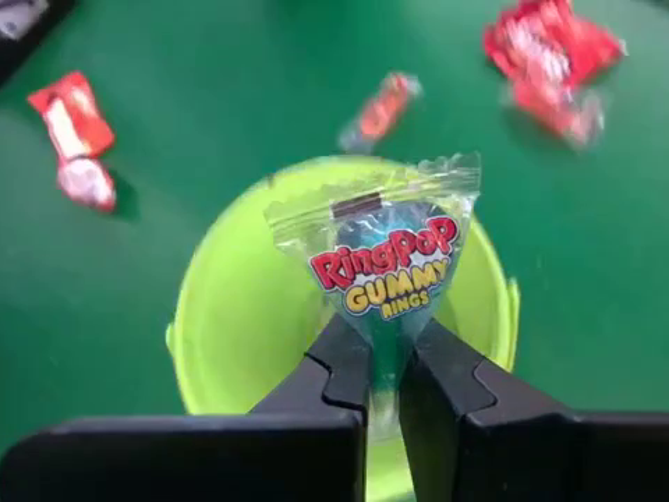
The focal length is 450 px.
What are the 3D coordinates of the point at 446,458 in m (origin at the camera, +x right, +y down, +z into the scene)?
(0.016, 0.030, 0.065)

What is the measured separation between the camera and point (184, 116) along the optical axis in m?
0.393

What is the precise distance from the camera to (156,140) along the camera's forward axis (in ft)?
1.294

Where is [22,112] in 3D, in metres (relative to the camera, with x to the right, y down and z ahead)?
(-0.304, -0.136, 0.447)

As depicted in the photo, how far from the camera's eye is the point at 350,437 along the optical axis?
0.121ft

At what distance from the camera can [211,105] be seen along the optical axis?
0.390 meters

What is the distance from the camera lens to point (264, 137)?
1.201 ft

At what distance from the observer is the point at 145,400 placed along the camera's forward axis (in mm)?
330

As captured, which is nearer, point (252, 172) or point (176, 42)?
point (252, 172)

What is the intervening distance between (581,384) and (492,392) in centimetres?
23.9

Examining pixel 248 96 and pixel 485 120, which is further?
pixel 248 96

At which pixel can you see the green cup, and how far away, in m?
(219, 321), 0.231 m

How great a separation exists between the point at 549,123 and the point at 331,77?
17.1 centimetres

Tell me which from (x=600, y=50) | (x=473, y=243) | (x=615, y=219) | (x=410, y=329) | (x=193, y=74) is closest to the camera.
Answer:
(x=410, y=329)

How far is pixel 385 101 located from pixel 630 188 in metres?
0.177

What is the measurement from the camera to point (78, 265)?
379mm

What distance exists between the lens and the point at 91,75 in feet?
1.433

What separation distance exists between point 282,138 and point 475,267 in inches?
8.64
